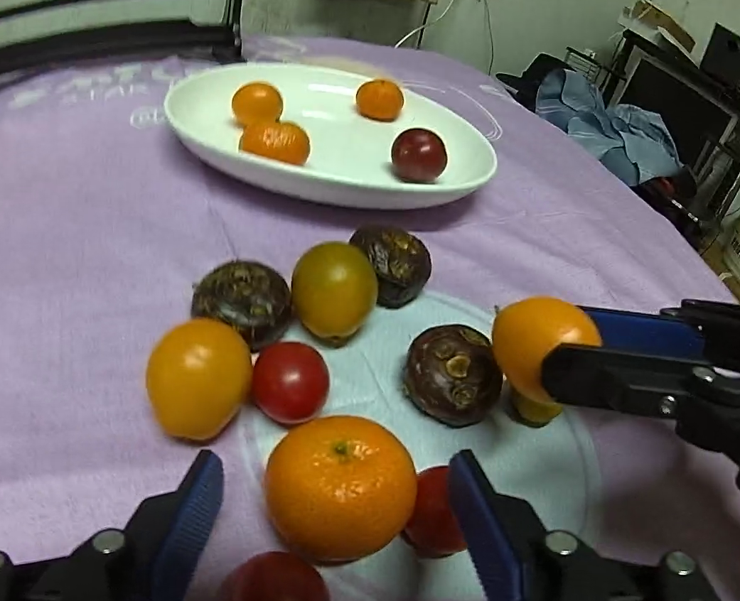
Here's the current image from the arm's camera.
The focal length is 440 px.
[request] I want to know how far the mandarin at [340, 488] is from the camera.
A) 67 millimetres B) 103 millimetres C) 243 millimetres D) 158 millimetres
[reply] B
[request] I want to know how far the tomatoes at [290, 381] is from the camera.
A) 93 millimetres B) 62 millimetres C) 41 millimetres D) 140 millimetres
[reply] D
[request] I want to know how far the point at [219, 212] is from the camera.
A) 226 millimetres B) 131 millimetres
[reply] A
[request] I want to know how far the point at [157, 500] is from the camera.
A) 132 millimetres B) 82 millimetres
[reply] B
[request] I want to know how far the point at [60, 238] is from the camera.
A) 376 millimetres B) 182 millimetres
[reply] B
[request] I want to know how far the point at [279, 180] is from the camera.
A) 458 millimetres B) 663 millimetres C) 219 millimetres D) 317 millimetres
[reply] C
